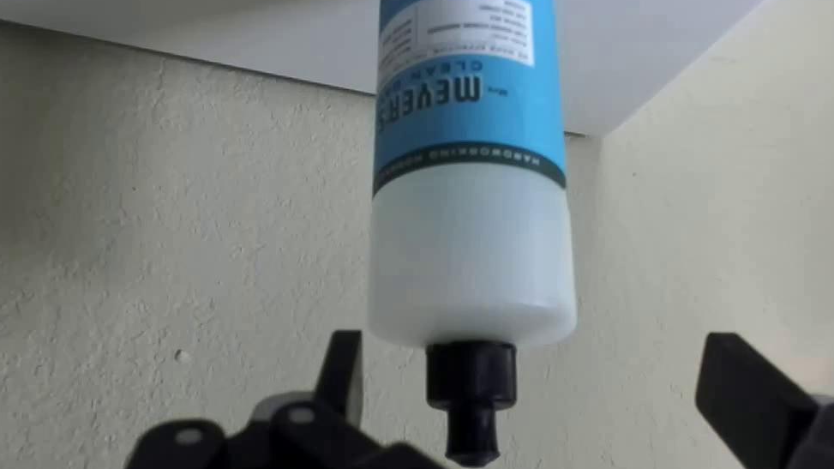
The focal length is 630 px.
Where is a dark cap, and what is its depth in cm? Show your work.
Pixel: (469, 366)
Opposite edges: (471, 341), (471, 466)
Span in the image = 466 - 341 = 125 px
Physical span ≈ 3.5 cm
Distance from the camera = focal length * physical span / span in the image = 630 * 3.5 / 125 = 17.6 cm
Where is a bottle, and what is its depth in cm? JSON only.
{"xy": [472, 300], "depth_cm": 16.8}
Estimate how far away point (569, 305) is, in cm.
17.9
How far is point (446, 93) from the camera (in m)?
0.184
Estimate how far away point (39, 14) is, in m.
0.314
